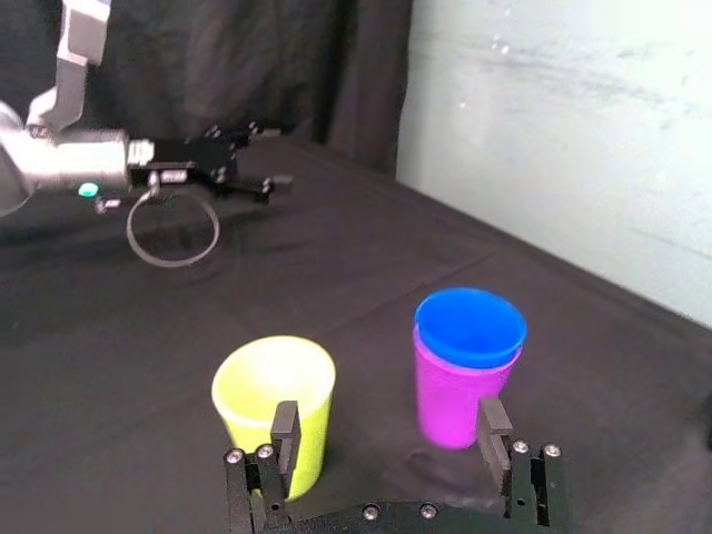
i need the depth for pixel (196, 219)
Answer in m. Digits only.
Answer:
0.574
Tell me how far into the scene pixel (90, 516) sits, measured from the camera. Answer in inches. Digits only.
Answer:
9.9
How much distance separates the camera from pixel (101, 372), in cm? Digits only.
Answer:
34.5
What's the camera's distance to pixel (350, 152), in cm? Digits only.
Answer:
97.6
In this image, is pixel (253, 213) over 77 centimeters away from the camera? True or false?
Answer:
false
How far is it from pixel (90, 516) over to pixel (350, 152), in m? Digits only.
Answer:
0.844
